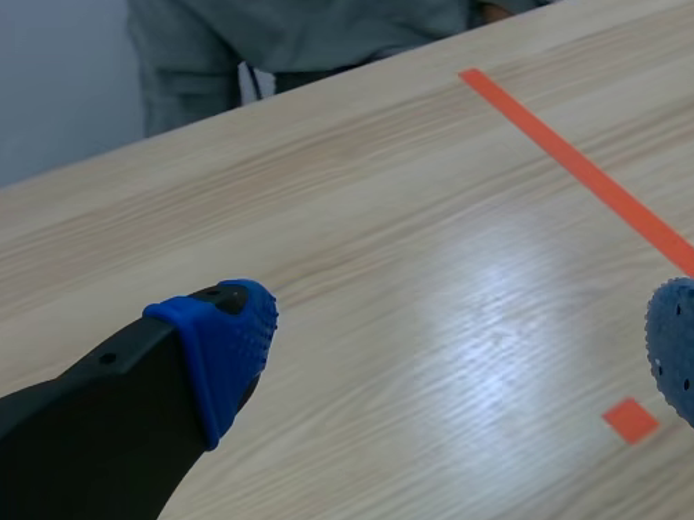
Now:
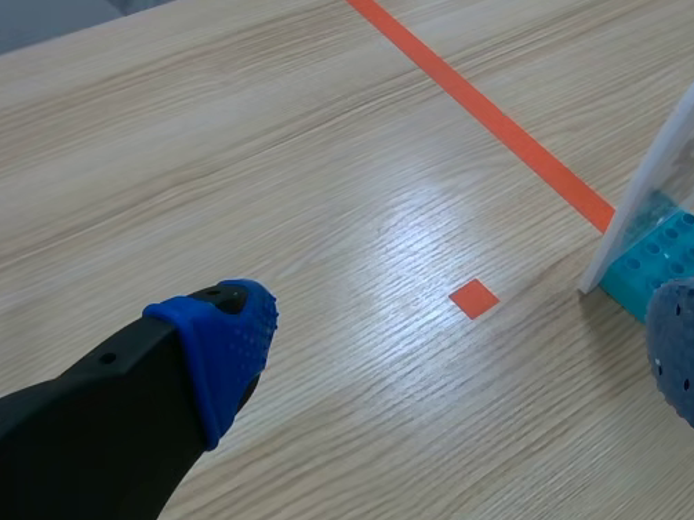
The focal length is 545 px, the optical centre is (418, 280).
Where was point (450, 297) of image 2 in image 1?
[601, 417]
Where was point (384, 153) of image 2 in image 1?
[519, 248]
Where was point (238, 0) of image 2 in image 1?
[363, 85]
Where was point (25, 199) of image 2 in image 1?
[162, 284]
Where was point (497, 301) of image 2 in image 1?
[656, 425]
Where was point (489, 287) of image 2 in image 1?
[646, 408]
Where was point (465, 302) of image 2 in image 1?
[619, 425]
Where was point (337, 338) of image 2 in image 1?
[479, 458]
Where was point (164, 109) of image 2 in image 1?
[294, 195]
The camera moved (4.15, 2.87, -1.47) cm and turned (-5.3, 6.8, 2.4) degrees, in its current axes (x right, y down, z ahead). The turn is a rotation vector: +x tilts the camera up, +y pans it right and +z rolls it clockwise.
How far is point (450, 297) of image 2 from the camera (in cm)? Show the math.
Same point in image 1: (601, 417)
Lens distortion: small
Without the rotation = (601, 417) rotated by (5.3, -6.8, -2.4) degrees = (533, 355)
Disparity in x = 533 - 450 = 83 px
Pixels from centre = 533 - 418 = 115 px
Depth = (focal length × move right - pixels from centre × move ahead) / disparity = (545 × 4.15 - 115 × (-1.47)) / 83 = (2261.75 - (-169.05)) / 83 = 2430.8 / 83 = 29.3 cm
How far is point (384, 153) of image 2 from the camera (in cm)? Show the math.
Same point in image 1: (519, 248)
Lens distortion: small
Without the rotation = (519, 248) rotated by (5.3, -6.8, -2.4) degrees = (451, 195)
Disparity in x = 451 - 384 = 67 px
Pixels from centre = 451 - 418 = 33 px
Depth = (focal length × move right - pixels from centre × move ahead) / disparity = (545 × 4.15 - 33 × (-1.47)) / 67 = (2261.75 - (-48.51)) / 67 = 2310.26 / 67 = 34.5 cm
